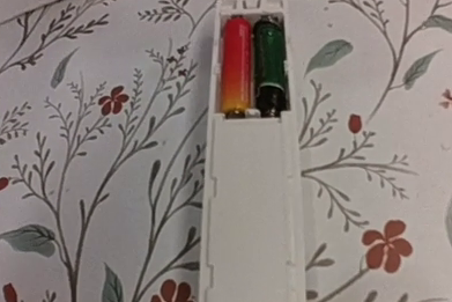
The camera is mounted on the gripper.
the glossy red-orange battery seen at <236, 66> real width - 1.1cm
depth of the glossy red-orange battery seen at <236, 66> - 13.4cm
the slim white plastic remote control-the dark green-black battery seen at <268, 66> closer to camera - The slim white plastic remote control
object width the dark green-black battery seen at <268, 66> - 1.0cm
